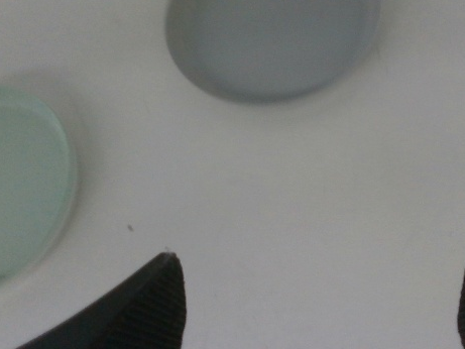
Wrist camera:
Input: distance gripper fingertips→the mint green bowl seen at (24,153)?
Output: That's about 0.358 metres.
